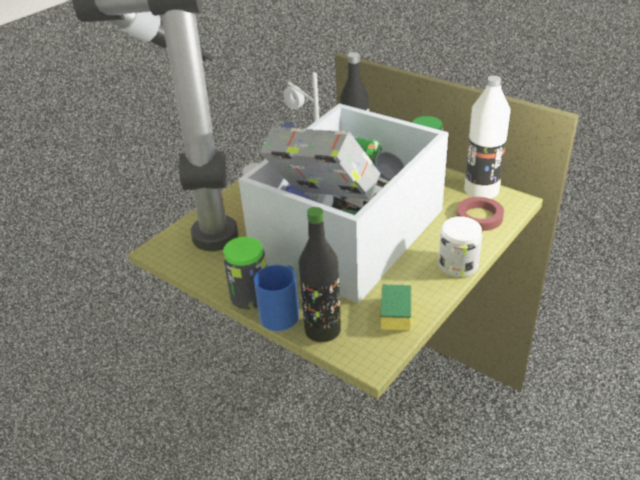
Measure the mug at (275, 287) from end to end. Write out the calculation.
Actual size ≈ 13.6 cm
Opposite edges: (273, 265), (280, 330)
Apparent size = sqrt((280 - 273)^2 + (330 - 265)^2) = 65 px
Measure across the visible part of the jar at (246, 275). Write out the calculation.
Actual size ≈ 15.5 cm
Opposite edges: (240, 237), (252, 308)
Apparent size = sqrt((252 - 240)^2 + (308 - 237)^2) = 72 px
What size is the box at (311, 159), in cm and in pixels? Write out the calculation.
Actual size ≈ 24.4 cm
Opposite edges: (261, 153), (375, 167)
Apparent size = sqrt((375 - 261)^2 + (167 - 153)^2) = 115 px
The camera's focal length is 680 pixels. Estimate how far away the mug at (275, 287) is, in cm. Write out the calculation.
Distance = focal length * actual size / apparent size = 680 * 13.6 / 65 = 142.3 cm
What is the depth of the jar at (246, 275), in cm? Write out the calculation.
Distance = focal length * actual size / apparent size = 680 * 15.5 / 72 = 146.4 cm
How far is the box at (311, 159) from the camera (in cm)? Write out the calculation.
Distance = focal length * actual size / apparent size = 680 * 24.4 / 115 = 144.3 cm
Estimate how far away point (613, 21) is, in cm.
485.6
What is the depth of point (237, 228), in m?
1.672
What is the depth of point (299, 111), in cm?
401.6
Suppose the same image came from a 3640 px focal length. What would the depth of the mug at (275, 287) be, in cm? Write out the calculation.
Distance = focal length * actual size / apparent size = 3640 * 13.6 / 65 = 761.6 cm
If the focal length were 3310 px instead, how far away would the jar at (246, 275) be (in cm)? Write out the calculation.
Distance = focal length * actual size / apparent size = 3310 * 15.5 / 72 = 712.6 cm
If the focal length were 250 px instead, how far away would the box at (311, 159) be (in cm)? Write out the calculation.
Distance = focal length * actual size / apparent size = 250 * 24.4 / 115 = 53.0 cm
